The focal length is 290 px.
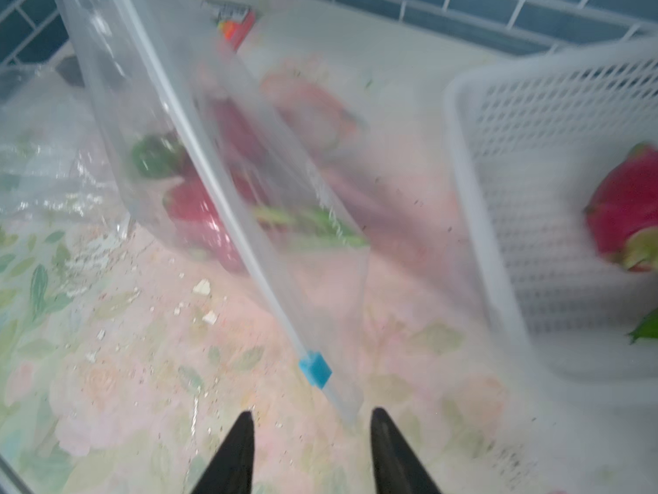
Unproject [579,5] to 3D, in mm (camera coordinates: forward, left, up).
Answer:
(385, -297, 270)

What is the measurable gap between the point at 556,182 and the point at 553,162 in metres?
0.024

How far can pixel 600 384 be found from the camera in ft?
0.659

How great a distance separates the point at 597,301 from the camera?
1.036 feet

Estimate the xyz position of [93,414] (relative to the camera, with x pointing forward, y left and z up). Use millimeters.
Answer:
(292, 253, -168)

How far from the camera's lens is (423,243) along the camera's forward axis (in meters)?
0.349

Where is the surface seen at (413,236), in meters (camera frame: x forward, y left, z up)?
(0.352, -0.096, 0.010)

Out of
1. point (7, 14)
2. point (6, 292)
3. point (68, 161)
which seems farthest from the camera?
point (7, 14)

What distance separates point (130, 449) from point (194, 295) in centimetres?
15.5

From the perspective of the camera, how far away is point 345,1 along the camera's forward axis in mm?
509

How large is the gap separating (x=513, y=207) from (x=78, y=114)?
63.0 centimetres

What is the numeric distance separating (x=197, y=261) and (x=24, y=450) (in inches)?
10.04

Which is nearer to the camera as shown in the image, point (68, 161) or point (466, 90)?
point (466, 90)

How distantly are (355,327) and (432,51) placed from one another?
392 mm

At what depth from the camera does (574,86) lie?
0.313 m

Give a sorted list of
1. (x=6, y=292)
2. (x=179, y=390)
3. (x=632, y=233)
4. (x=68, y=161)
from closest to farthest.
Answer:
(x=632, y=233) → (x=179, y=390) → (x=6, y=292) → (x=68, y=161)

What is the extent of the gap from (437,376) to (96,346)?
1.233 feet

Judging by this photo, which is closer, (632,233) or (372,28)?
(632,233)

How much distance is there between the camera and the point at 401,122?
410 mm

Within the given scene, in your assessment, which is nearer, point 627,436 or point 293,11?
point 627,436

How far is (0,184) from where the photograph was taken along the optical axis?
0.399 meters

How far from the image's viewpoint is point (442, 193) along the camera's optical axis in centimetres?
37.0

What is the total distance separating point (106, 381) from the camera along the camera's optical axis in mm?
304
